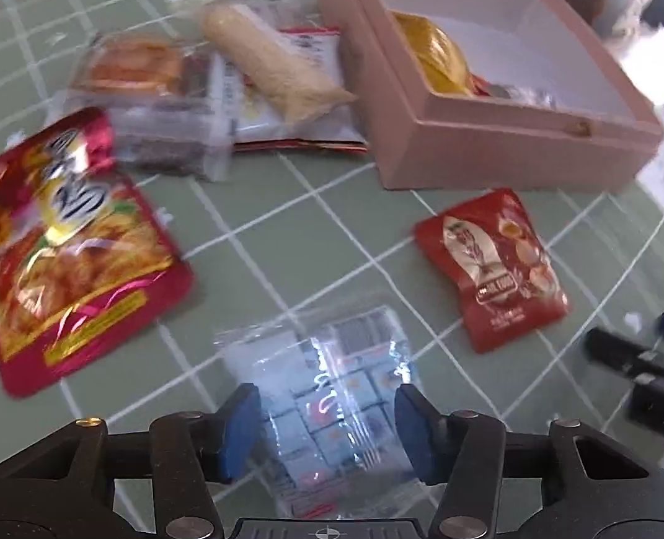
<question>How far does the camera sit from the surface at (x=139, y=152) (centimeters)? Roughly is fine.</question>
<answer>22cm</answer>
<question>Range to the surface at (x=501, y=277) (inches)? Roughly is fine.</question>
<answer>9in</answer>
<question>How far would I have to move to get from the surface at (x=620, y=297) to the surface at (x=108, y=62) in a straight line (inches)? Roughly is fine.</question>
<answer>14in</answer>
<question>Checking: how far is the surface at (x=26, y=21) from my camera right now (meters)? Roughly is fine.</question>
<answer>0.27m</answer>
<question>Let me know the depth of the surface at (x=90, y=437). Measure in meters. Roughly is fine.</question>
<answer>0.08m</answer>
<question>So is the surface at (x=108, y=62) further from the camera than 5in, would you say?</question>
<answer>Yep</answer>
